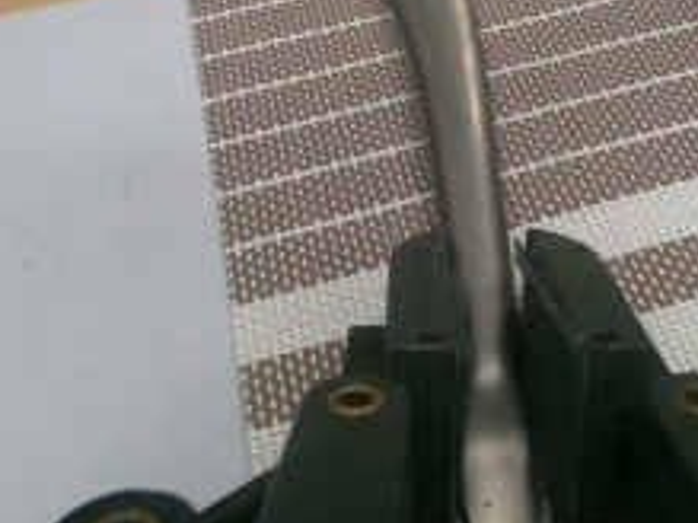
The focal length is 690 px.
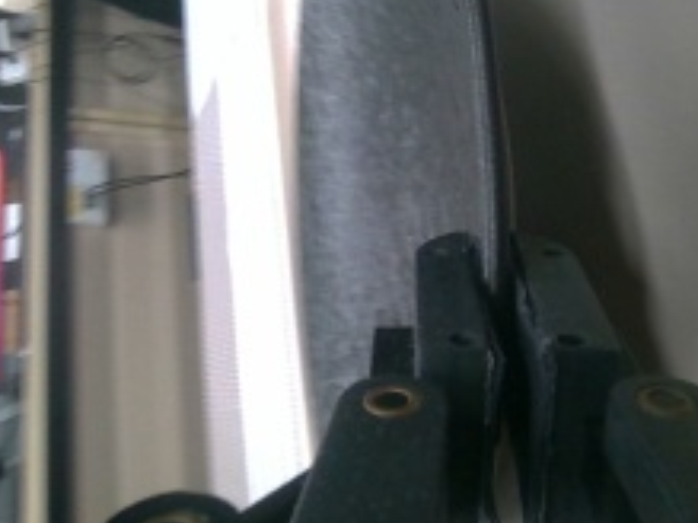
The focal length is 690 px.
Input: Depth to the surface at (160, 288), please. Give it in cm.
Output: The depth is 154.1 centimetres.
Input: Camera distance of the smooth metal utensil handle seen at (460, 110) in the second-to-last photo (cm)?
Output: Around 12.4 centimetres.
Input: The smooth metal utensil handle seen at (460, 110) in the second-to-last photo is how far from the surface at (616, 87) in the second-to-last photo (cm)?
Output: Looks like 3.6 centimetres.
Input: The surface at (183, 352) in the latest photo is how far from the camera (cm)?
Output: Estimated at 152.3 centimetres.
